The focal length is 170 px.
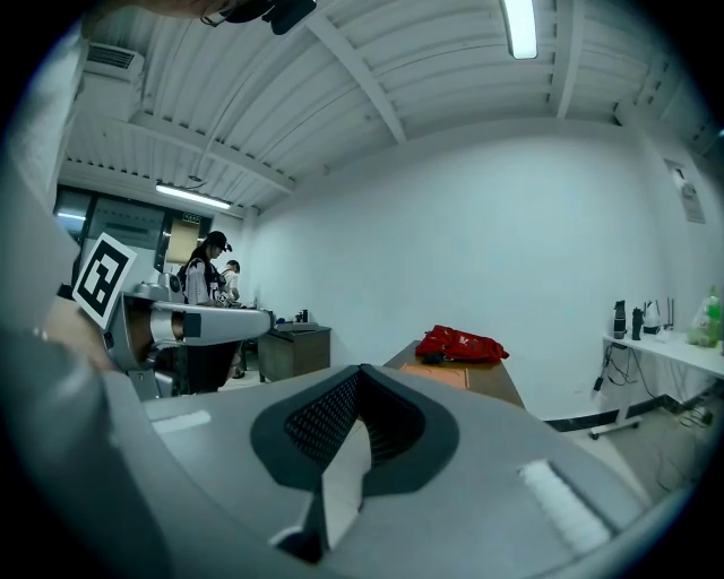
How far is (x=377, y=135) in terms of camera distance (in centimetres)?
152.6

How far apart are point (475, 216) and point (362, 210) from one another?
3.431 ft

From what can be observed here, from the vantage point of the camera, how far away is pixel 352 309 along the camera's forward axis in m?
1.638

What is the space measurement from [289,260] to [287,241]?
0.303 meters

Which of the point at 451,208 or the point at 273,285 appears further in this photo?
the point at 273,285

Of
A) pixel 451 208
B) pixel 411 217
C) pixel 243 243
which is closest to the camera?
pixel 451 208

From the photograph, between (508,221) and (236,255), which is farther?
(236,255)

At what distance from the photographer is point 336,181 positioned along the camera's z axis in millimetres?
1913

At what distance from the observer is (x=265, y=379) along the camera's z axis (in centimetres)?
172.5

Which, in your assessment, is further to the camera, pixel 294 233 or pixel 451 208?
pixel 294 233

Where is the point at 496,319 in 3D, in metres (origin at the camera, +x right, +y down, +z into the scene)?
(0.924, 0.236, 1.005)

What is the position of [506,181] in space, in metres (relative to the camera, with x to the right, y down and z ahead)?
(1.117, -0.813, 0.979)

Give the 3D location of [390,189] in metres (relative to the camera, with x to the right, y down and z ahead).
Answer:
(0.267, -0.925, 1.508)

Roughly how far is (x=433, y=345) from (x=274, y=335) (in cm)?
145.0

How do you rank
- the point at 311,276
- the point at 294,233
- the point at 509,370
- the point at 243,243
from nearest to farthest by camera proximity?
the point at 509,370 < the point at 311,276 < the point at 294,233 < the point at 243,243

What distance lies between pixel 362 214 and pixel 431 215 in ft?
2.257

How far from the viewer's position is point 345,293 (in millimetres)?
1697

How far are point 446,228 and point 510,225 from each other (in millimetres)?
488

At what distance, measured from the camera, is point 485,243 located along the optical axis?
1072 mm

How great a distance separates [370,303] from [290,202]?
209.1cm

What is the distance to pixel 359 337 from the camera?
1.577m

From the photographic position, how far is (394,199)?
1.484 meters

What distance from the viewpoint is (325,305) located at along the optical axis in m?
1.828
